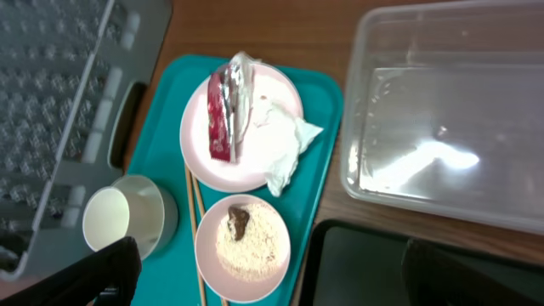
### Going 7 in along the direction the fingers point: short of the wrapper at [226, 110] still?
Yes

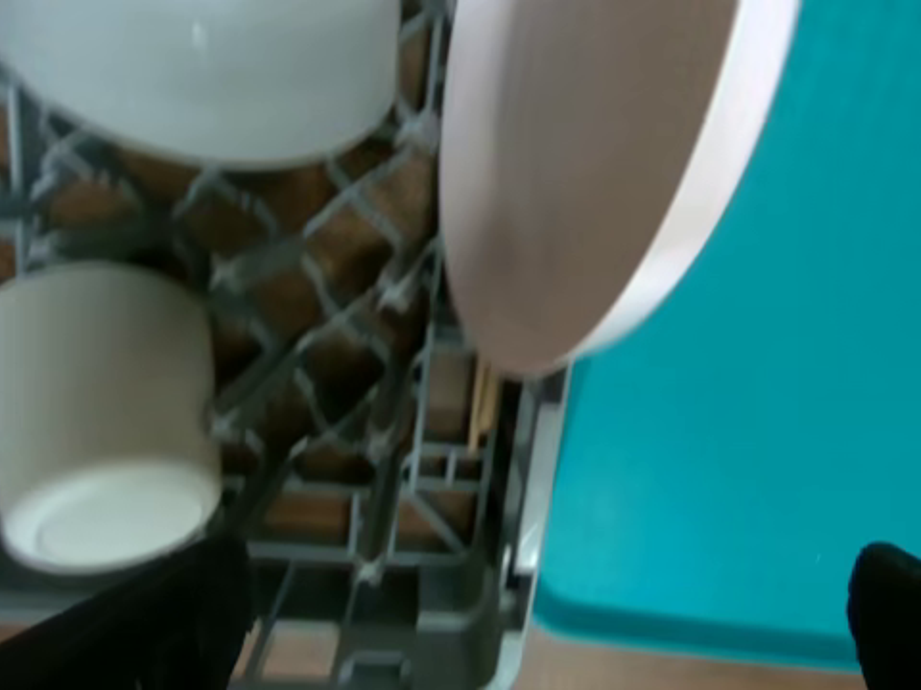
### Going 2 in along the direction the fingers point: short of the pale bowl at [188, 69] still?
Yes

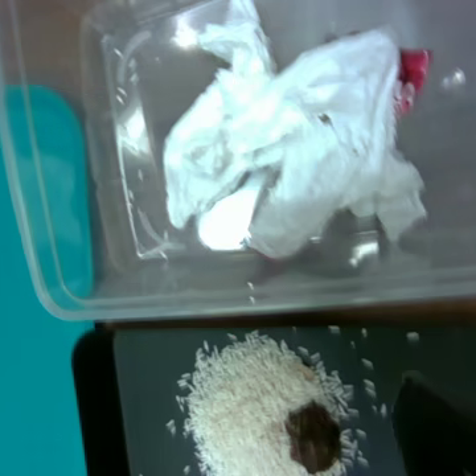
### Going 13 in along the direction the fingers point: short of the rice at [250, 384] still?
No

